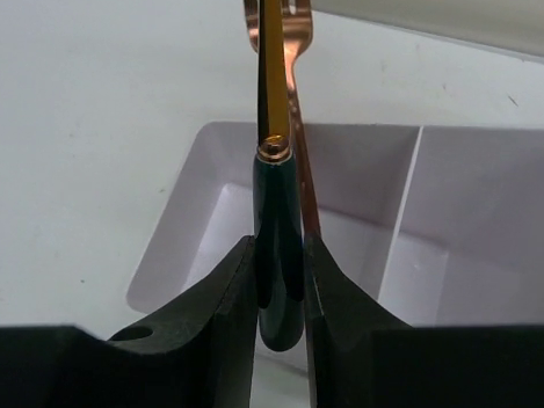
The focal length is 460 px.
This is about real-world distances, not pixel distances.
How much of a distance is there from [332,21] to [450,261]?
0.186 meters

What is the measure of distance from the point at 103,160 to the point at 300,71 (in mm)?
142

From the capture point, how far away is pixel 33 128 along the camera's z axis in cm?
30.9

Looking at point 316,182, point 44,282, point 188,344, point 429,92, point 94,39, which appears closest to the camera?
point 188,344

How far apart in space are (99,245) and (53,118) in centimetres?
9.8

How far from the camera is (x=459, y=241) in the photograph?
0.243m

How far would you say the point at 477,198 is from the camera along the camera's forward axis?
0.185 m

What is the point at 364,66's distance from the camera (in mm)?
307

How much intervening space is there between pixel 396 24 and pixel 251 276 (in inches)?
11.20

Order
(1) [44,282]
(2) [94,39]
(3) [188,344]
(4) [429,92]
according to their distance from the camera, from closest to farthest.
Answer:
(3) [188,344]
(1) [44,282]
(4) [429,92]
(2) [94,39]

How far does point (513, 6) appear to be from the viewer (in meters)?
0.289

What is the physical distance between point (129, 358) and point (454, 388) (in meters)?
0.028

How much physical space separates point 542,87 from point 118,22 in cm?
30.1

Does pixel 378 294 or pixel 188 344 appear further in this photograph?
pixel 378 294

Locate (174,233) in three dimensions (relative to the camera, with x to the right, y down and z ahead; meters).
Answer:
(-0.047, 0.014, 0.226)

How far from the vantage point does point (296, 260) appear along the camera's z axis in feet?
0.420

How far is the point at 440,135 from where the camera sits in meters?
0.160

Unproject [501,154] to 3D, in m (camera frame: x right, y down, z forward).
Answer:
(0.081, -0.017, 0.156)

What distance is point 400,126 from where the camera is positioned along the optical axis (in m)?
0.166

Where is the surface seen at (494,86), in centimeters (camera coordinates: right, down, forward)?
(14.9, -7.9, 29.4)

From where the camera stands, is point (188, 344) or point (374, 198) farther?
point (374, 198)

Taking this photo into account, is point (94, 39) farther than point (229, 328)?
Yes

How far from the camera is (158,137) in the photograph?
0.300 m
